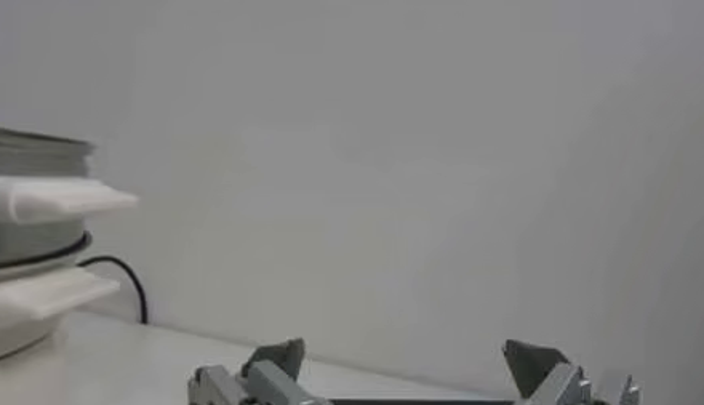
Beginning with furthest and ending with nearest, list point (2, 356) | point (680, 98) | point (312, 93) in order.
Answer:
point (312, 93) > point (680, 98) > point (2, 356)

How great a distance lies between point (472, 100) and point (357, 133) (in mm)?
130

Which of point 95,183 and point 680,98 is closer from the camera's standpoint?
point 95,183

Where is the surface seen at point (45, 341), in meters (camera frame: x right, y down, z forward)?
(-0.194, 0.089, 0.339)

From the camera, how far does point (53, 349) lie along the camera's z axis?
1.144 ft

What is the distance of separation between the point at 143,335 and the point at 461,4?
1.680 feet

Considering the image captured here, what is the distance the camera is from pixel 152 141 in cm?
65.6

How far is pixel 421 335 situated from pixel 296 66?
33.4cm

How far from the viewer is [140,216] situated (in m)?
0.664

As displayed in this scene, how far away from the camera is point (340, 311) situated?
0.600m

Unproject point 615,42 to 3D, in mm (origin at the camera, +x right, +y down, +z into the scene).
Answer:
(265, -161, 517)

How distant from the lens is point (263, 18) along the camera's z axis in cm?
61.6

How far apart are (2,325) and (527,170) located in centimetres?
46.1

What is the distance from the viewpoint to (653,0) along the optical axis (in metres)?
0.508

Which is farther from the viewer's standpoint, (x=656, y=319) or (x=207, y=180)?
(x=207, y=180)

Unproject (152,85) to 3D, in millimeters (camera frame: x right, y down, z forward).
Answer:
(-240, -141, 654)

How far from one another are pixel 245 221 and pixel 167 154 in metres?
0.130

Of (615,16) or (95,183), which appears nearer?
(95,183)

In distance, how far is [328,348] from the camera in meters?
0.604

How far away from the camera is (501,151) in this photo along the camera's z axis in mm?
548

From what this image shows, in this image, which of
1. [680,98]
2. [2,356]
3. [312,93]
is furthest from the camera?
[312,93]

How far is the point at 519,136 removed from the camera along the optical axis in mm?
543

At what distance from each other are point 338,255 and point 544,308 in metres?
0.233
